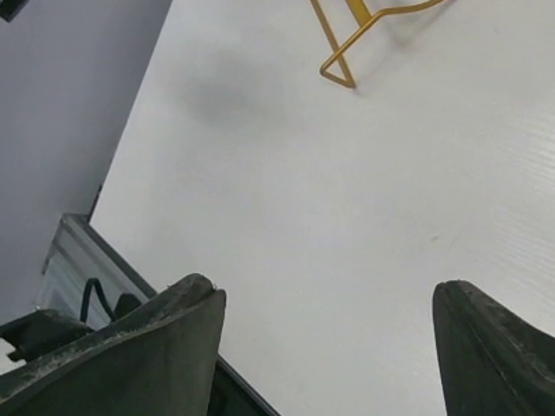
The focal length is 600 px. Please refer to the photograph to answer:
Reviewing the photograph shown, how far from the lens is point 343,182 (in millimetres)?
493

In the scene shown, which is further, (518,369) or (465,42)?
(465,42)

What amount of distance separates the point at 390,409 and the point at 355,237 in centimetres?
13.3

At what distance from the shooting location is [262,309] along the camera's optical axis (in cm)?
53.8

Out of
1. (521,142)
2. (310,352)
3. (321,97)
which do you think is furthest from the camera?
(321,97)

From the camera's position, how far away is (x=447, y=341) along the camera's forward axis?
0.435 ft

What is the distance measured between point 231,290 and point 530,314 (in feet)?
0.950

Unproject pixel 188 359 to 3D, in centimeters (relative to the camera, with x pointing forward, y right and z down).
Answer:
(12.0, -1.7, 3.0)

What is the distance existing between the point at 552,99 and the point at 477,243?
108 millimetres

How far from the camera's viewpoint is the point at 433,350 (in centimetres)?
41.1

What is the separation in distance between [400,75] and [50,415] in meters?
0.440

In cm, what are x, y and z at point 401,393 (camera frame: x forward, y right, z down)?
(42.4, 9.0, 13.4)

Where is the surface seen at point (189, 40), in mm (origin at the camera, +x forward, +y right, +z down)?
(684, -96, -187)

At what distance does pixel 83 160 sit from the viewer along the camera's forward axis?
0.798 meters

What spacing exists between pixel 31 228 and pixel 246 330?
0.384 metres

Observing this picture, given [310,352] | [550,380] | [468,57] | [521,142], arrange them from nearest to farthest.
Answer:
1. [550,380]
2. [521,142]
3. [468,57]
4. [310,352]

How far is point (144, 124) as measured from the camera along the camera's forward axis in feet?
2.371

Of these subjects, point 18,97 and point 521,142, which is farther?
point 18,97

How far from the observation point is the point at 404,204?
44.8cm

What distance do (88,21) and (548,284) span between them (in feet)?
1.975

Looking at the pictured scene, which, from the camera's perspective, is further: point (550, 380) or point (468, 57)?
point (468, 57)

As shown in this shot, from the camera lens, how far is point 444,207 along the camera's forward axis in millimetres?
423

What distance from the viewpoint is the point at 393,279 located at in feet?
1.458
